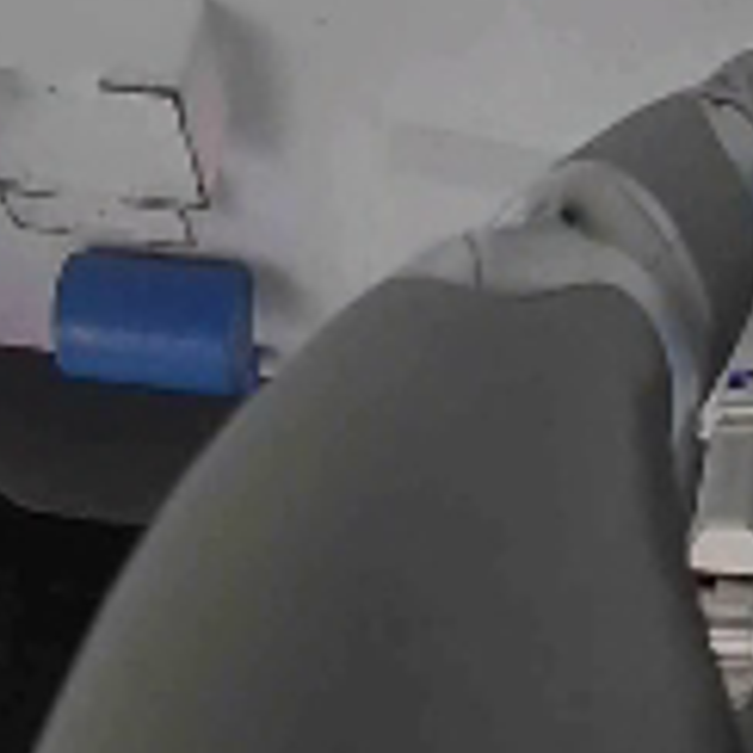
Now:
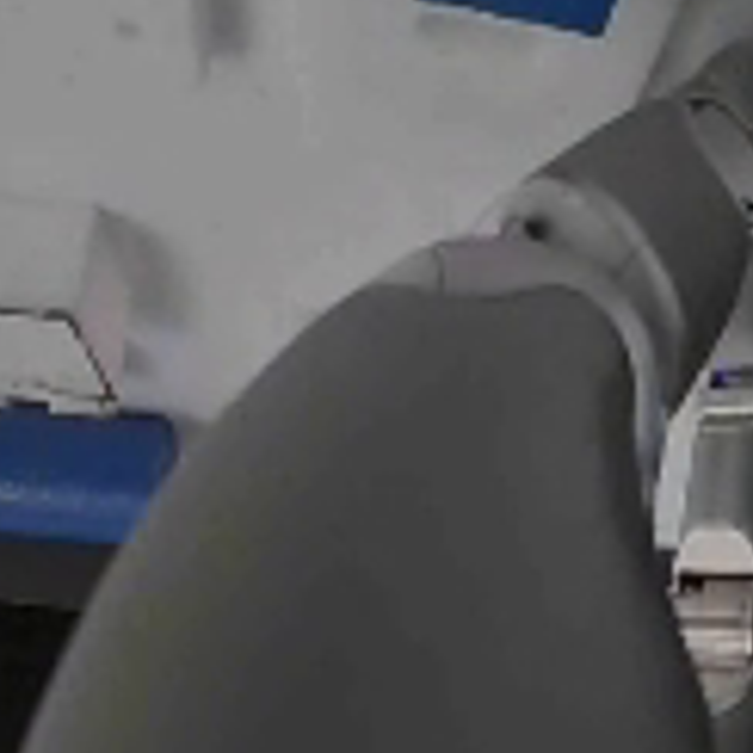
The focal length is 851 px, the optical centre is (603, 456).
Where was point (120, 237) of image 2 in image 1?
[224, 37]
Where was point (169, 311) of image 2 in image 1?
[264, 132]
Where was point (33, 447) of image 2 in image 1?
[111, 295]
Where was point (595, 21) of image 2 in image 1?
out of view
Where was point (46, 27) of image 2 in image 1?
out of view
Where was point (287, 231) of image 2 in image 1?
[399, 15]
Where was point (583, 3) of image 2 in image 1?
out of view
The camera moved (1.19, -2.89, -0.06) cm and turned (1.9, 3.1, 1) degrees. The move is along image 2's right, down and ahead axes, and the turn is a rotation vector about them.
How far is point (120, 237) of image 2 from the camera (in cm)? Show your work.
Same point in image 1: (224, 37)
Lens distortion: too large to triangulate
Depth ≈ 15.7 cm
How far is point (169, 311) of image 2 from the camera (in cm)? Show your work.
Same point in image 1: (264, 132)
Lens distortion: too large to triangulate
Depth ≈ 18.3 cm
